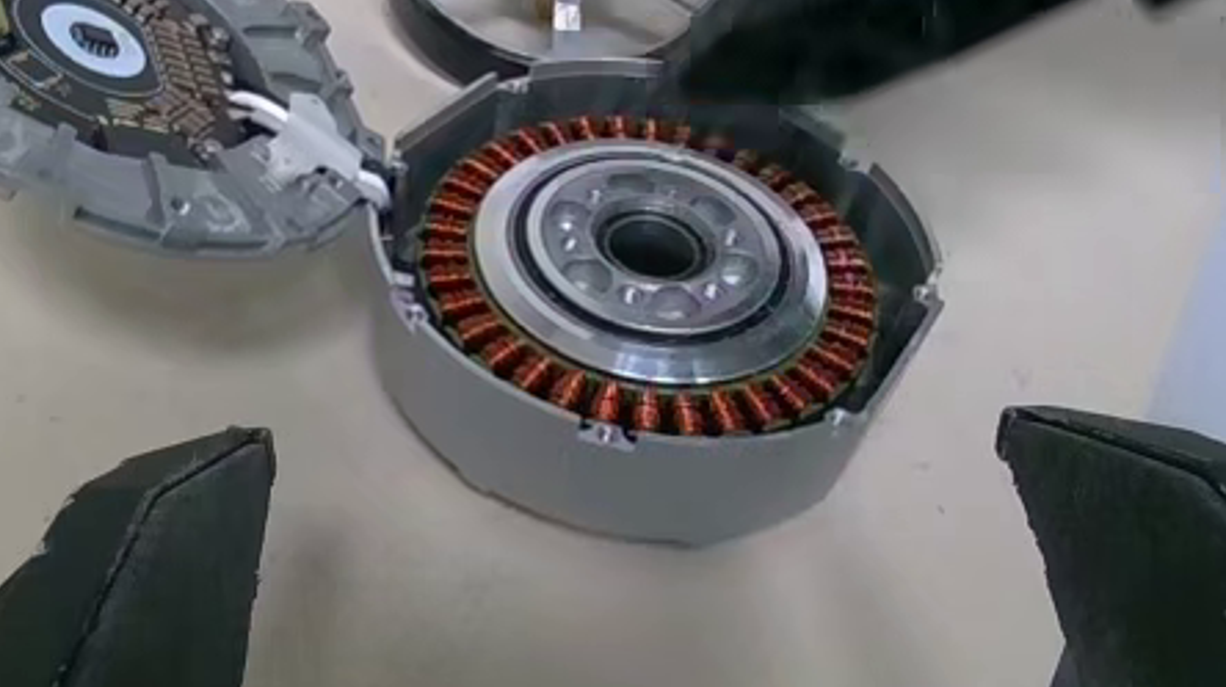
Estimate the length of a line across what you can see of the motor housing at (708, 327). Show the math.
Physical size ≈ 7.3 cm
Edge pixels: (373, 214), (891, 390)
Apparent size = sqrt((891 - 373)^2 + (390 - 214)^2) = 547 px
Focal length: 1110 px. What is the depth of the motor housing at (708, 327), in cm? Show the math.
Distance from the camera = focal length * physical size / apparent size = 1110 * 7.3 / 547 = 14.8 cm
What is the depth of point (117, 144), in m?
0.123
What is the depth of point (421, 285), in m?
0.148
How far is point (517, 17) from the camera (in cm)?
21.2
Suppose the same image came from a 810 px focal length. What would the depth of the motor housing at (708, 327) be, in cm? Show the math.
Distance from the camera = focal length * physical size / apparent size = 810 * 7.3 / 547 = 10.8 cm
